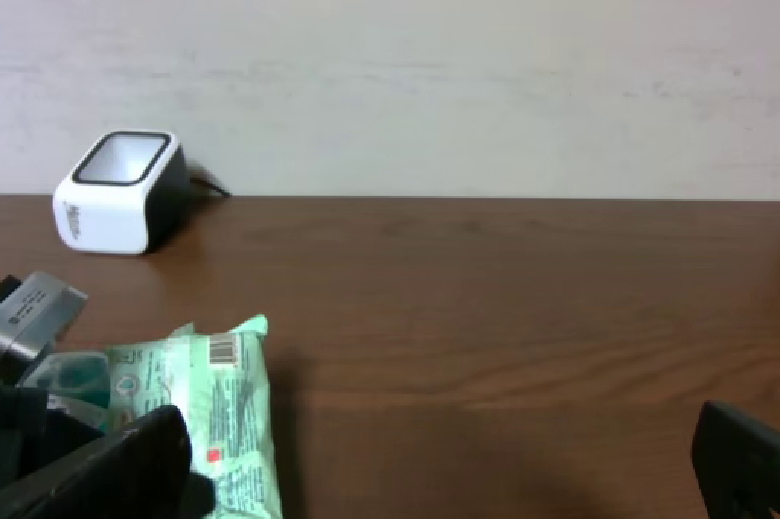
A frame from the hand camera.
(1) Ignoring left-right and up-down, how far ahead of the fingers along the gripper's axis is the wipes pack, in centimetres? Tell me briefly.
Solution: Approx. 11.4 centimeters.
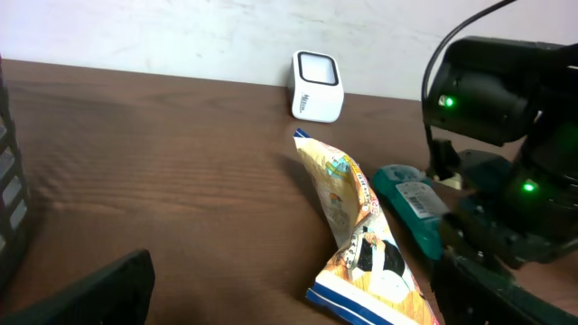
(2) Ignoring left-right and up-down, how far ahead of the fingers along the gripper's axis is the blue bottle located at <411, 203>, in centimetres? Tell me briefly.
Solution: Approx. 21.4 centimeters.
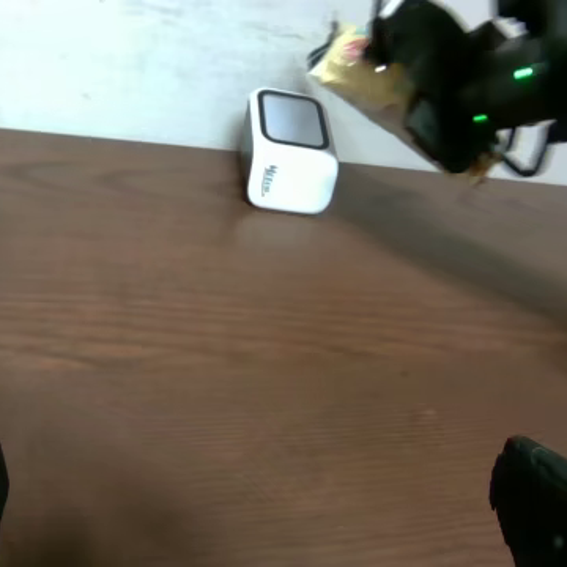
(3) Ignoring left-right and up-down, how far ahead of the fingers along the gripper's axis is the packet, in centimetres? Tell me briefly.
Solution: Approx. 36.4 centimeters.
